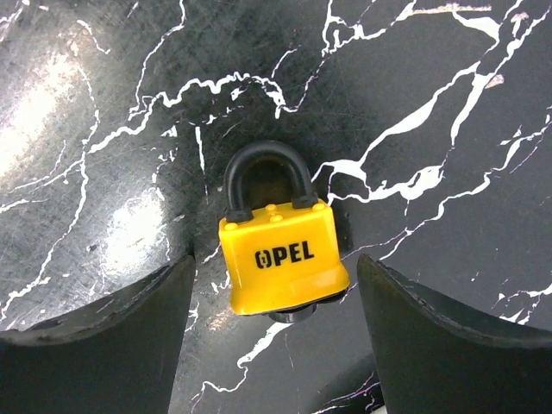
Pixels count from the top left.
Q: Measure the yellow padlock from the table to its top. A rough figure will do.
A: As it sits, the yellow padlock is 4 centimeters tall.
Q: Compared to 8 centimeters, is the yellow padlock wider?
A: No
